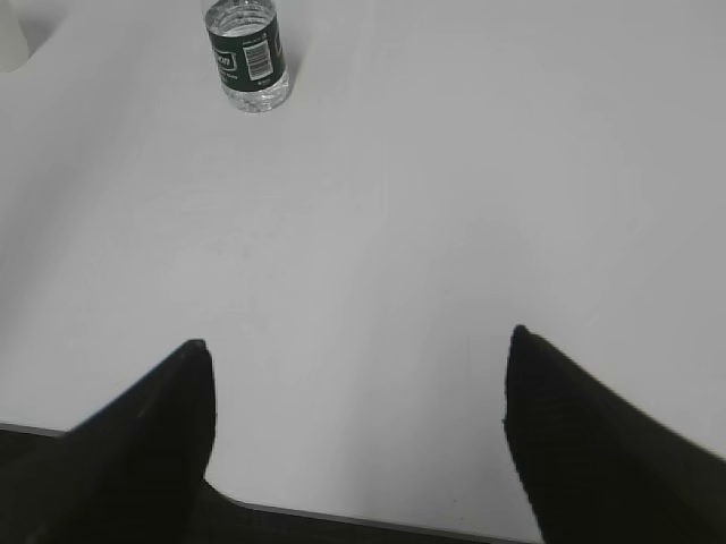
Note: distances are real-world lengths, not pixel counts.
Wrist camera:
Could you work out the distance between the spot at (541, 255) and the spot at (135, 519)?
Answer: Best guess: 34.9 cm.
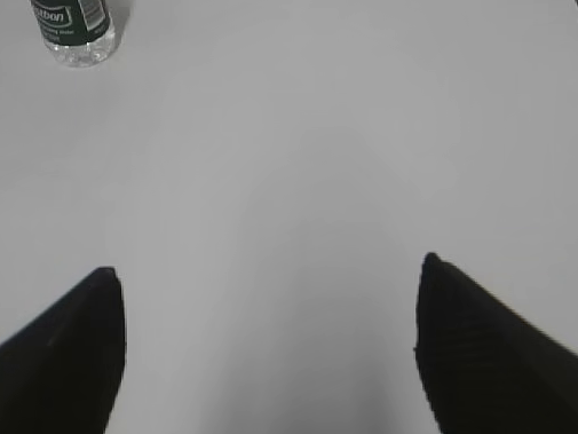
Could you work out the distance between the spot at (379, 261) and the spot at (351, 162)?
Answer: Best guess: 8.5 cm.
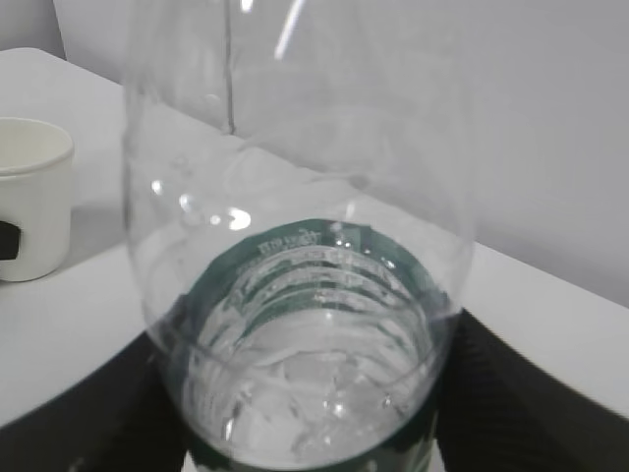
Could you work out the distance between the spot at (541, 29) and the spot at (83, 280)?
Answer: Best guess: 34.0 cm.
